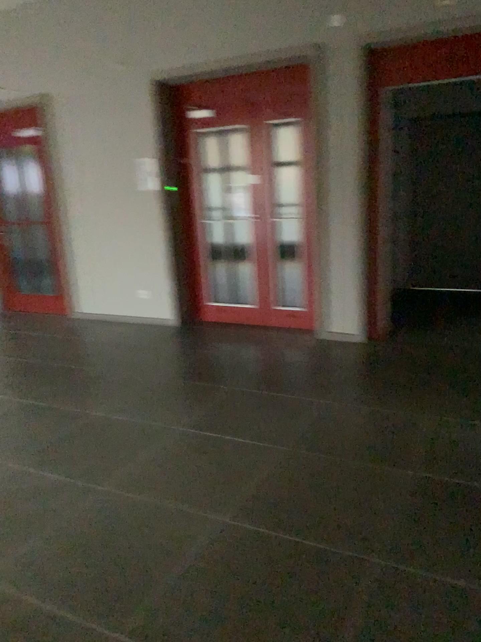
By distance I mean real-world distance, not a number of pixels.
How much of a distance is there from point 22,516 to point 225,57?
4028 millimetres

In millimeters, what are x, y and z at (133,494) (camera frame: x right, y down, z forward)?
(-514, 866, 2566)

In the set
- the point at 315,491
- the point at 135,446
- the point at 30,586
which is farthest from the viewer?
the point at 135,446

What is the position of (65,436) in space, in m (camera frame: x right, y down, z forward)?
(-1.05, 0.74, 3.20)

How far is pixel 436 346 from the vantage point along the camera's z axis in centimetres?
444

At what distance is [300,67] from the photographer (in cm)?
460

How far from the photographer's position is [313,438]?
3.00 metres

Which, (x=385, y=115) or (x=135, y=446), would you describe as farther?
(x=385, y=115)

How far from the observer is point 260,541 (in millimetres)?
2172

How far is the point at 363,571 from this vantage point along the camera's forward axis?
6.46 feet

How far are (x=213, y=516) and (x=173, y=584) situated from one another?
42 cm

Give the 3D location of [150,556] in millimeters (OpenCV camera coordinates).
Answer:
(-355, 965, 2121)

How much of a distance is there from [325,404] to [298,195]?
2183 mm

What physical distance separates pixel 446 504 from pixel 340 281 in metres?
2.62

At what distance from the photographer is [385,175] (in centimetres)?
452

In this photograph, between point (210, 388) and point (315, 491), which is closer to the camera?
point (315, 491)

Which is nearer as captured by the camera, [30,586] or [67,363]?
[30,586]

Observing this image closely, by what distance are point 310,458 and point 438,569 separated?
920 mm

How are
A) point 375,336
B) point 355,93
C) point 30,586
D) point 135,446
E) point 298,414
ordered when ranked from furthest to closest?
1. point 375,336
2. point 355,93
3. point 298,414
4. point 135,446
5. point 30,586

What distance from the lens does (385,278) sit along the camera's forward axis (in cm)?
483

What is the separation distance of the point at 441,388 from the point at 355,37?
8.98 ft

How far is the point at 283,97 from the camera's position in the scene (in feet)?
15.6

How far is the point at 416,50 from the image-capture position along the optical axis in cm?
412
